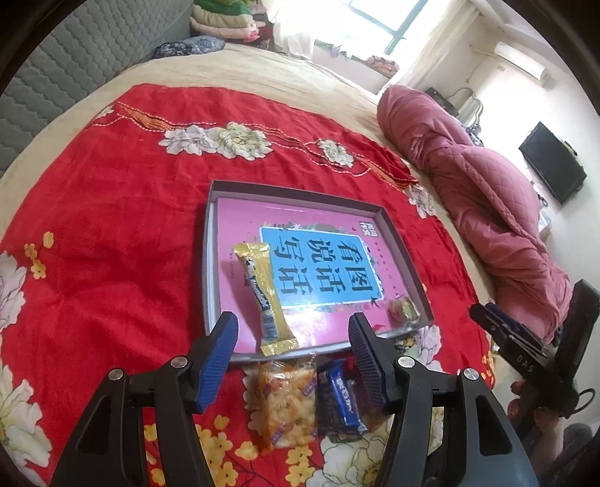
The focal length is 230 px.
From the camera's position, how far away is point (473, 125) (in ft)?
6.896

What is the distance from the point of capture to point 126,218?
21.7 cm

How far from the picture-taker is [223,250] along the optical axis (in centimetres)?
25.9

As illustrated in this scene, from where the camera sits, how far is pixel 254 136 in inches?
16.03

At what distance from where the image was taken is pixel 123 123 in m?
0.293

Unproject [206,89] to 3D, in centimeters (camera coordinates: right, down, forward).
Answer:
(-22.8, -43.1, 44.9)

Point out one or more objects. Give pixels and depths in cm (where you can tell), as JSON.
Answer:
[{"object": "long yellow snack bar", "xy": [259, 285], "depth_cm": 21.8}, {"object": "red flowered cloth", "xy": [113, 244], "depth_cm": 19.7}, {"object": "dark blue packet", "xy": [339, 397], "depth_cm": 16.4}, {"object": "shallow grey box", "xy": [208, 262]}, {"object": "orange pack", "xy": [287, 401], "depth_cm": 16.3}]

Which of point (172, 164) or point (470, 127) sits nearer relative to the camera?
point (172, 164)

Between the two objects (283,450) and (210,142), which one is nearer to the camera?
(283,450)

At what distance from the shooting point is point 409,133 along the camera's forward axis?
639mm

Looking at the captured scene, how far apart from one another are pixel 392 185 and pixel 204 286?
0.496m

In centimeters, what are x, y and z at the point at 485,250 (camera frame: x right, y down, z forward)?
(56.7, -1.9, 51.9)

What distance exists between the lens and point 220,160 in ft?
1.128

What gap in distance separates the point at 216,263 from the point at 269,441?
194 mm

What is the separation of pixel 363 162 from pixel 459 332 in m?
0.434

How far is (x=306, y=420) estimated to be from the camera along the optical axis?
0.164 metres

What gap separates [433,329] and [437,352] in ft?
0.127

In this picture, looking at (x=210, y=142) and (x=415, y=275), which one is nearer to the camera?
(x=415, y=275)
